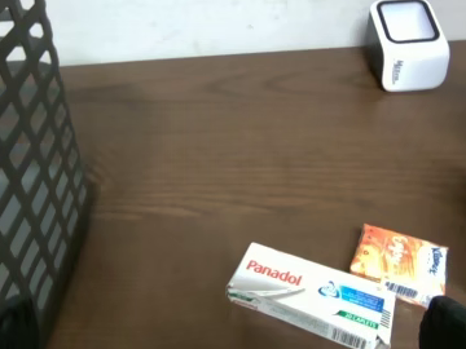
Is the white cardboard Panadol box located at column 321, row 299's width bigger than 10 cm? No
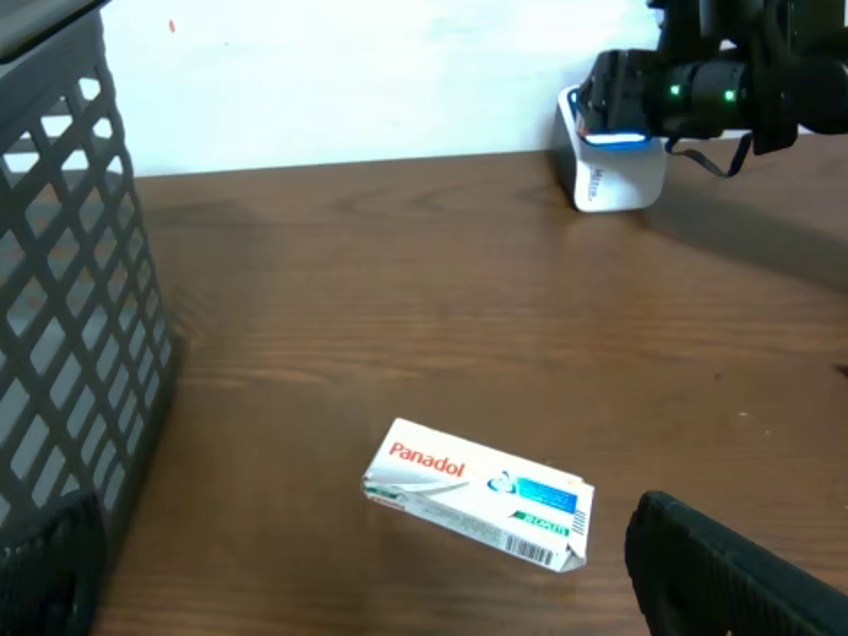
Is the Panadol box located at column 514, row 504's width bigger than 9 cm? No
